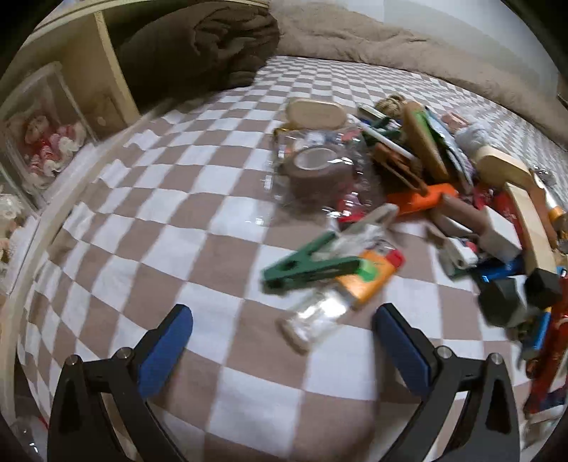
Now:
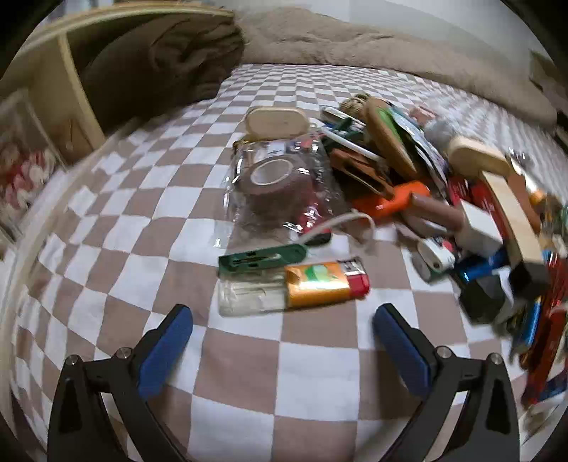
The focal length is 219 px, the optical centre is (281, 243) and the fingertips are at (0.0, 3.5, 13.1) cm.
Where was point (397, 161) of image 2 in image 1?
[429, 162]
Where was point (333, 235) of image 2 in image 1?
[369, 225]
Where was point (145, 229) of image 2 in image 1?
[182, 202]
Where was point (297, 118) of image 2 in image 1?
[337, 112]
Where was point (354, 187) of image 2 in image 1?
[392, 181]
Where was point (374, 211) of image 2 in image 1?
[406, 206]
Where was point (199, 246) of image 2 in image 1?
[239, 222]
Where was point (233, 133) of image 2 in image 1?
[272, 120]
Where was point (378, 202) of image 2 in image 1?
[411, 198]
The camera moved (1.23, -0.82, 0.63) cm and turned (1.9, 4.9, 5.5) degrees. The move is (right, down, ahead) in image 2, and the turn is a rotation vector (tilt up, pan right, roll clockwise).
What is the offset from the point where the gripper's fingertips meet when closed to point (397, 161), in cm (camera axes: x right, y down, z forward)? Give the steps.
Match in image 1: (429, 162)
Lens distortion: too large to triangulate
Depth ≈ 15.1 cm
Right of the camera ≈ 9.4 cm
Down from the camera ≈ -6.7 cm
Offset = (right, down, depth) - fingertips = (9.4, -6.7, 15.1) - (0.0, 3.5, 13.1) = (9.4, -10.2, 2.0) cm
Would closing now pinch that exact spot? no
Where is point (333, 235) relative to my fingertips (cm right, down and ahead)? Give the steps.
Match in image 1: (369, 225)
Lens distortion: too large to triangulate
Depth ≈ 14.5 cm
Right of the camera = (x - centre x) × depth / focal length = (333 - 281) × 14.5 / 219 = 3.4 cm
Down from the camera = (y - centre y) × depth / focal length = (235 - 243) × 14.5 / 219 = -0.5 cm
Offset = (right, down, depth) - fingertips = (3.4, -0.5, 14.5) - (0.0, 3.5, 13.1) = (3.4, -4.0, 1.4) cm
Would closing now pinch that exact spot? no
